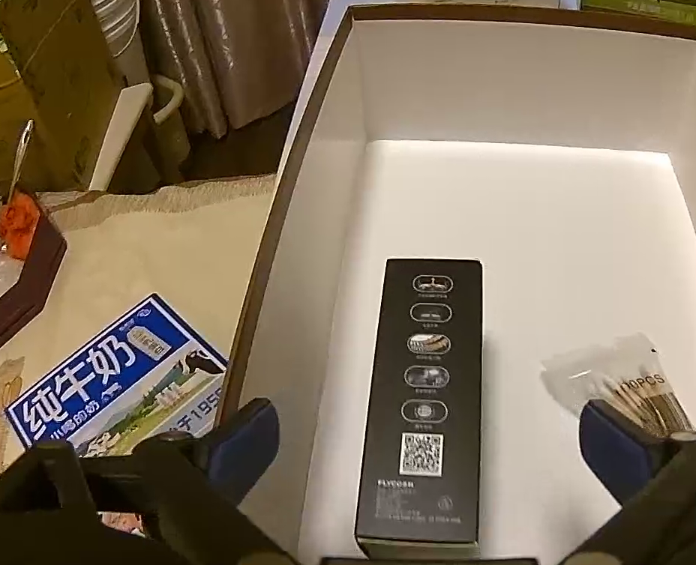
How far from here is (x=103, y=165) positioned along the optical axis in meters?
1.003

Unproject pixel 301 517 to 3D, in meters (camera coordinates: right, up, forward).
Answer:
(-0.026, -0.115, 0.258)

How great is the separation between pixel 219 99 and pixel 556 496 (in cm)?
155.1

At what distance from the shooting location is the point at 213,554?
6.6 cm

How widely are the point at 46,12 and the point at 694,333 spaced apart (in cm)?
106.3

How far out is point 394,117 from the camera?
0.394m

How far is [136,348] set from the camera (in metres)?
0.554

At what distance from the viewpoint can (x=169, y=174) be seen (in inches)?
53.81

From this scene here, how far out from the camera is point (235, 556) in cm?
6.5

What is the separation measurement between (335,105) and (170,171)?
1161 millimetres

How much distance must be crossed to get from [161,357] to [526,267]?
37.8 cm

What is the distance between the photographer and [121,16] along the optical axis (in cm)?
113.5

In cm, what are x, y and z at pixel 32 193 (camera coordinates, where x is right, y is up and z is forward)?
(-57.1, 15.2, 88.1)

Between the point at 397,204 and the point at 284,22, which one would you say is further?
the point at 284,22

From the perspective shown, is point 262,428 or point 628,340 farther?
point 628,340

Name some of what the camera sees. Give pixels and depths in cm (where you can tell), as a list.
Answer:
- swab bag (618, 392)
- brown-rimmed white storage box (325, 111): 29.3 cm
- long black product carton (423, 396): 20.9 cm
- blue milk leaflet (115, 388): 52.0 cm

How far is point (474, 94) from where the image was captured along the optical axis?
365mm

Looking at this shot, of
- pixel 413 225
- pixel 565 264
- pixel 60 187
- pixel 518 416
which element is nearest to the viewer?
pixel 518 416
